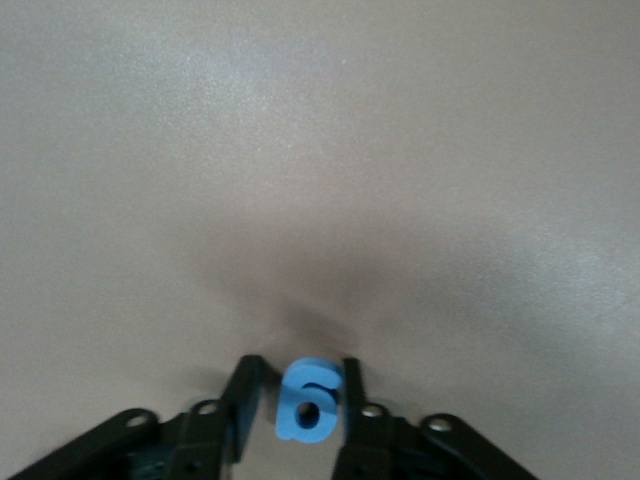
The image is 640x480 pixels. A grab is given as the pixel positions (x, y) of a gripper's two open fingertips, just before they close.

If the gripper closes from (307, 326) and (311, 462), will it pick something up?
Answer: Yes

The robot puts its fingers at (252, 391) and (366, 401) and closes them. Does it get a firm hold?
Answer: Yes

